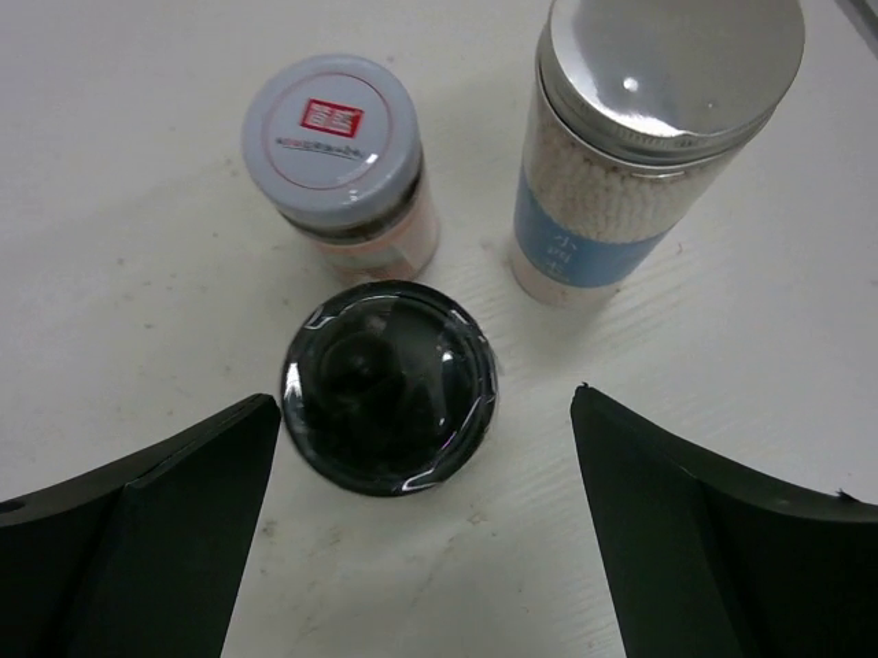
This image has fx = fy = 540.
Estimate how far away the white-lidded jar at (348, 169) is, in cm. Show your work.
Physical size ≈ 5.6 cm
Opposite edges: (260, 188), (421, 155)
Size in pixels = sqrt((421 - 260)^2 + (188 - 155)^2) = 164 px
Depth = focal length * physical size / size in pixels = 540 * 5.6 / 164 = 18.4 cm
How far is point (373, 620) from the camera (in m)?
0.239
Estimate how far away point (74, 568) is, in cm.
6.9
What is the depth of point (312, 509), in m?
0.251
